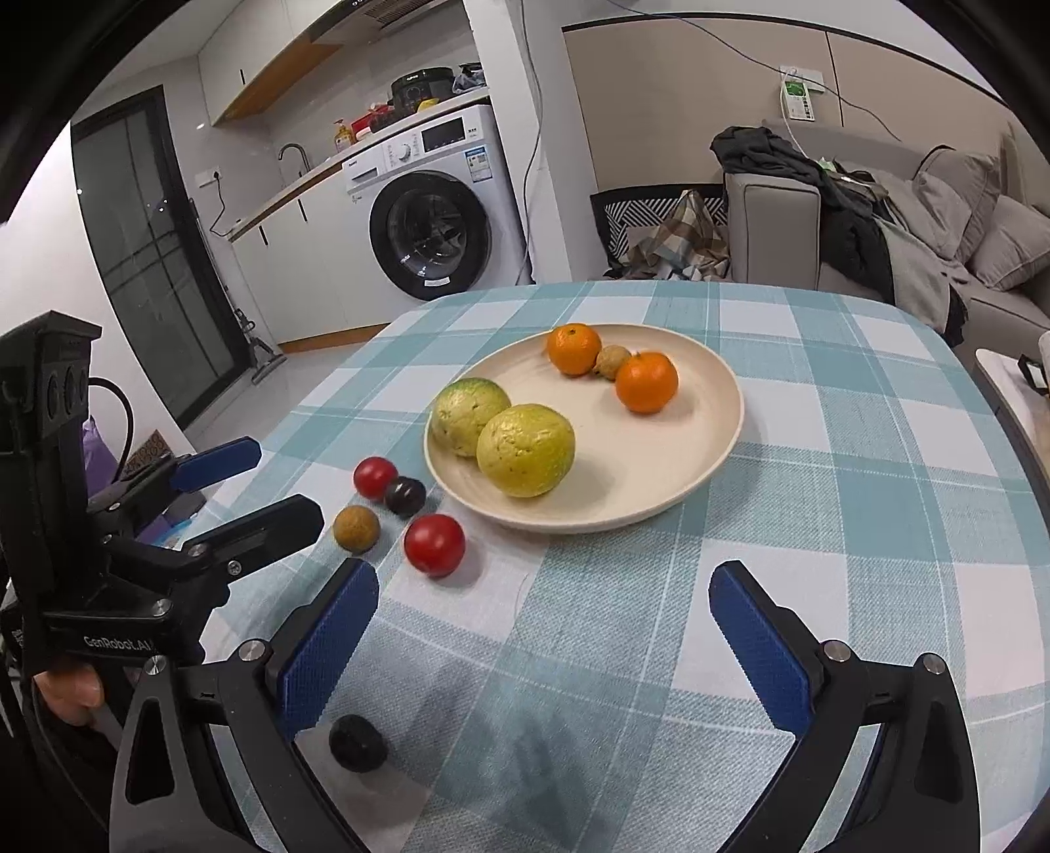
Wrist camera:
i need to know: does the green-yellow fruit seen at <526, 448> go farther from the camera or closer to the camera when it's moved to the washing machine seen at <432, 193>?
Answer: farther
In the image, is the washing machine seen at <432, 193> down or up with respect to the green-yellow fruit seen at <526, 448>?
Answer: up
I'm curious, is the tangerine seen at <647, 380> wider than 0.71 inches?
Answer: yes
Moving the washing machine seen at <432, 193> toward the cream plate seen at <636, 466>: is that a move to the left or to the right in this view?
Answer: right
The washing machine seen at <432, 193> doesn't move. Which direction in the frame, up or down, does the tangerine have to travel to reach it?
Answer: up
Direction check: does moving the tangerine to the washing machine seen at <432, 193> mean going left or right in the image?
Answer: left
Hey, quick question: would the green-yellow fruit seen at <526, 448> be too wide for the gripper if the fingers open to 4 inches?
Answer: no
